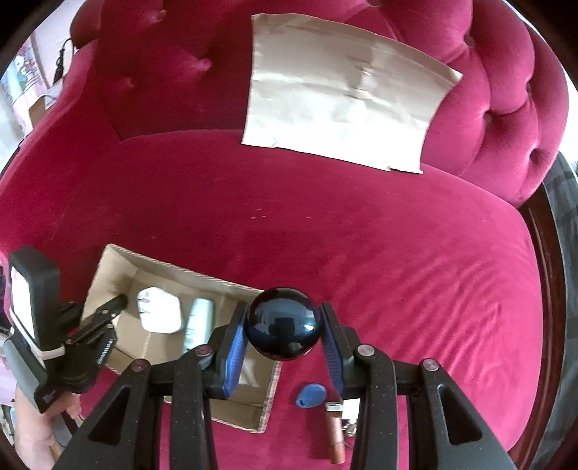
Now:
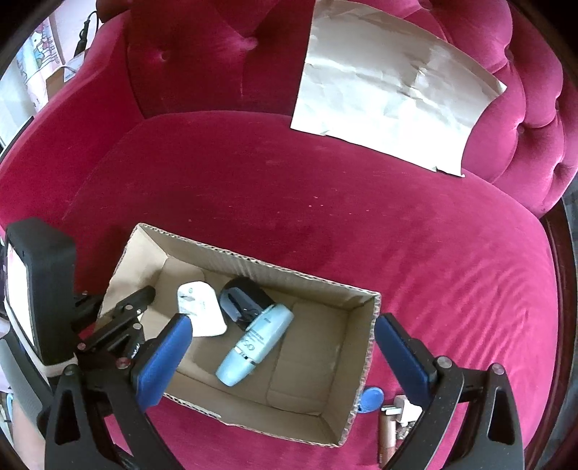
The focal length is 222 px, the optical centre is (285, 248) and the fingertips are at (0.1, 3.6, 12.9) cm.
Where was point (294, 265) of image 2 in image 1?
[232, 274]
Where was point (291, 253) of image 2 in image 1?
[231, 263]
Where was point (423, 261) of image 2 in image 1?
[366, 263]
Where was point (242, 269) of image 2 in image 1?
[189, 280]
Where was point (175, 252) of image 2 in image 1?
[141, 265]
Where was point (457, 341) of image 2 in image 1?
[408, 341]
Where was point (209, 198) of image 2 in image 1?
[167, 216]
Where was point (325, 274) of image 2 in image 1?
[259, 281]
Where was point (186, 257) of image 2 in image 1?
[149, 269]
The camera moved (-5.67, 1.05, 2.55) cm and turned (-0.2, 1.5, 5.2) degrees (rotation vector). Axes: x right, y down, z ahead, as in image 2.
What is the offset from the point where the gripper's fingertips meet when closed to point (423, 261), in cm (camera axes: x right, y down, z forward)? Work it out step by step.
Match in image 1: (366, 263)
Lens distortion: too large to triangulate
Estimated depth ≈ 22.7 cm
Right of the camera ≈ 16.5 cm
Down from the camera ≈ 1.6 cm
Offset = (right, down, depth) - fingertips = (16.5, 1.6, 22.7) - (0.1, 3.6, 12.9) = (16.4, -2.0, 9.8) cm
If I closed now, would that point be between the fingertips? no
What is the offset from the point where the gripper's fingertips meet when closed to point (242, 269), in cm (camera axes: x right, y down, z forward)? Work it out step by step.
Match in image 1: (189, 280)
Lens distortion: too large to triangulate
Estimated depth ≈ 19.0 cm
Right of the camera = (x - centre x) × depth / focal length = (242 - 285) × 19.0 / 222 = -3.7 cm
Down from the camera = (y - centre y) × depth / focal length = (269 - 248) × 19.0 / 222 = 1.8 cm
Offset = (right, down, depth) - fingertips = (-3.7, 1.8, 19.0) - (0.1, 3.6, 12.9) = (-3.8, -1.8, 6.1) cm
If I closed now, would that point be between the fingertips? no
